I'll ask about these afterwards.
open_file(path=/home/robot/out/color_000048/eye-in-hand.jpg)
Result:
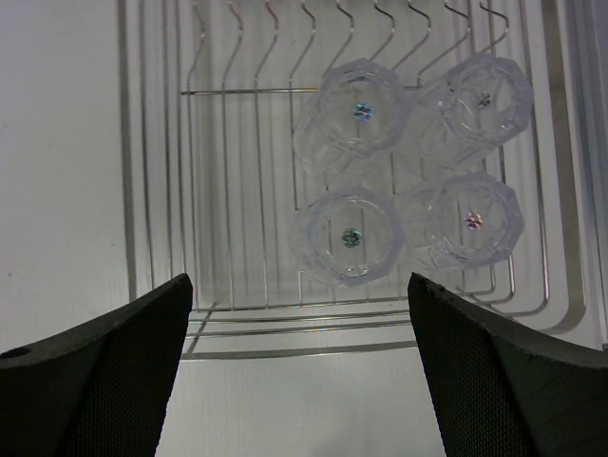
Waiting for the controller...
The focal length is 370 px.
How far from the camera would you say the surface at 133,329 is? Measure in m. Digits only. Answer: 0.098
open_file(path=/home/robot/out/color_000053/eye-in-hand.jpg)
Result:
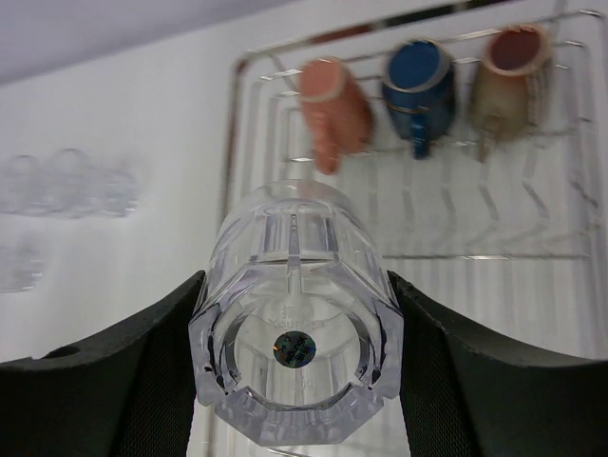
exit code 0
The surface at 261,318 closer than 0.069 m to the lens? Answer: No
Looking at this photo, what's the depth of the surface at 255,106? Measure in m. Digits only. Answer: 0.480
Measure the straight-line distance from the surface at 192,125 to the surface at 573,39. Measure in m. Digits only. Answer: 0.445
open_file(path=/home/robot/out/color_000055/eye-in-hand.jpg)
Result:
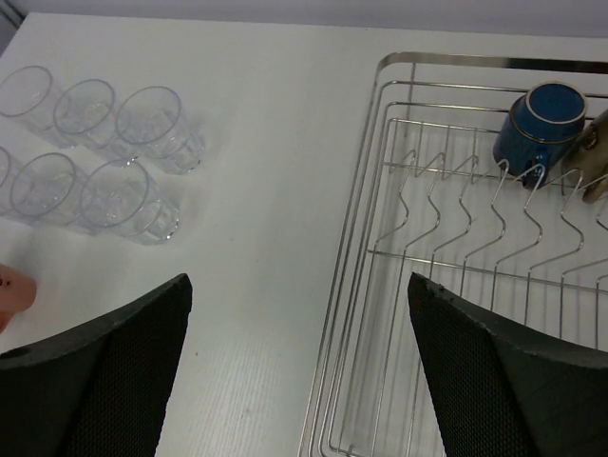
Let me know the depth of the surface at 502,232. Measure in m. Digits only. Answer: 0.399
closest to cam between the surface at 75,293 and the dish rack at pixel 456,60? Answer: dish rack at pixel 456,60
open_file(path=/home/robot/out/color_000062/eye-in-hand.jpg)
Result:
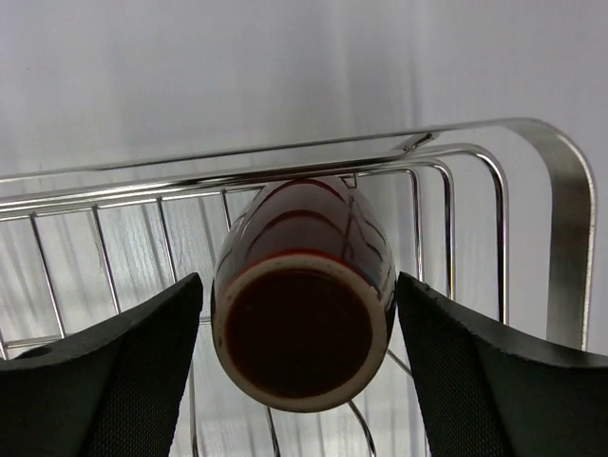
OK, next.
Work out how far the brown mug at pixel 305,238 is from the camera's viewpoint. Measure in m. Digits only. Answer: 0.091
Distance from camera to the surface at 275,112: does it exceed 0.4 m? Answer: No
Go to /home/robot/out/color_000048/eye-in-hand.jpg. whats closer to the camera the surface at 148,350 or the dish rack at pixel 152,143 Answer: surface at 148,350
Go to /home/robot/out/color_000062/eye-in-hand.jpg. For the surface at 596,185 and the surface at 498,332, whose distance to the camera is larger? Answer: surface at 596,185
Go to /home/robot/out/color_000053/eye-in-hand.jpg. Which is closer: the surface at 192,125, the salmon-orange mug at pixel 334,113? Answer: salmon-orange mug at pixel 334,113
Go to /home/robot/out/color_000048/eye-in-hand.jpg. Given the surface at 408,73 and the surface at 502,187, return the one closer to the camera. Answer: surface at 502,187
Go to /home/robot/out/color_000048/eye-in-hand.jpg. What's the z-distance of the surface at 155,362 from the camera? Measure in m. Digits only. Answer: 0.112
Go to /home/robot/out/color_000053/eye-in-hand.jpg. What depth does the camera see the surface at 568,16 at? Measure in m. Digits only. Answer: 0.351
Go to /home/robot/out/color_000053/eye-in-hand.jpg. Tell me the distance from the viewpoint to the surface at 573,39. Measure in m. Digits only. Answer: 0.348
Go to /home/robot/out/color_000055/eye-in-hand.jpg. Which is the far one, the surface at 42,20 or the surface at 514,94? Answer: surface at 42,20
